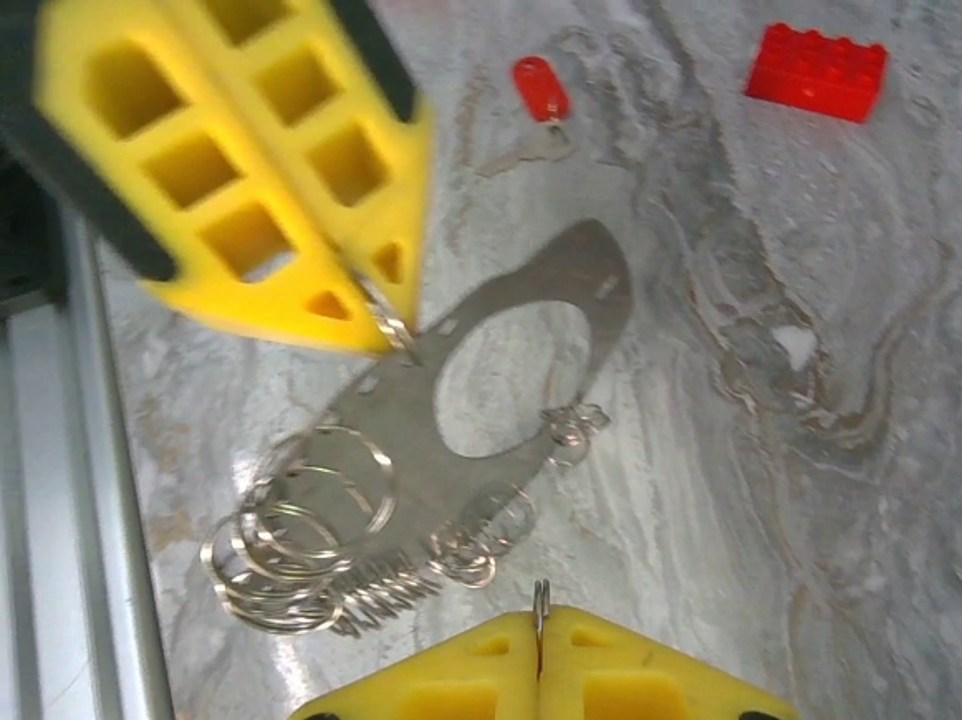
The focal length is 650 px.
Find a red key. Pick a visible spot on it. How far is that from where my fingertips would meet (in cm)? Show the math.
Where the fingertips would meet: at (539, 642), depth: about 9.3 cm
Red key: at (533, 86), depth: about 34.8 cm
Forward = object depth - fingertip depth = 34.8 - 9.3 = 25.5 cm
Right of the fingertips: about 0.0 cm
Down from the fingertips: about -20.4 cm
Straight-line distance = sqrt(forward^2 + right^2 + down^2) = sqrt(25.5^2 + 0.0^2 + (-20.4)^2) = 32.7 cm
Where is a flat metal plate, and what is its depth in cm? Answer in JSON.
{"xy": [481, 389], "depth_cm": 28.7}
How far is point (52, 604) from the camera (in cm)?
26.0
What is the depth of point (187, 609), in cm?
25.6
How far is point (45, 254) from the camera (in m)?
0.317
